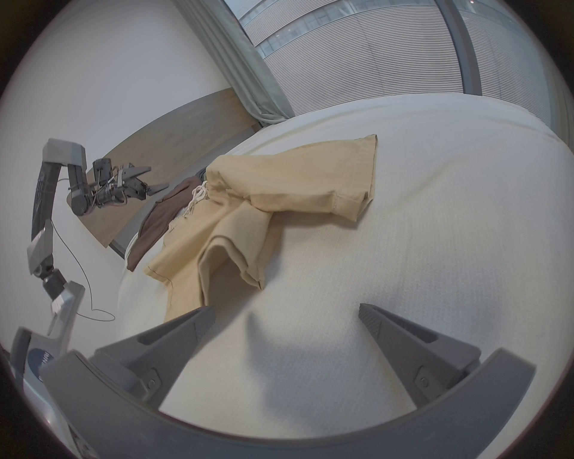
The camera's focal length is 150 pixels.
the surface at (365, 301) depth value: 8.5 cm
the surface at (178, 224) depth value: 36.5 cm
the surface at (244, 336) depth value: 10.0 cm
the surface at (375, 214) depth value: 12.5 cm
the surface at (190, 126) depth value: 81.5 cm
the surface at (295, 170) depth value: 23.0 cm
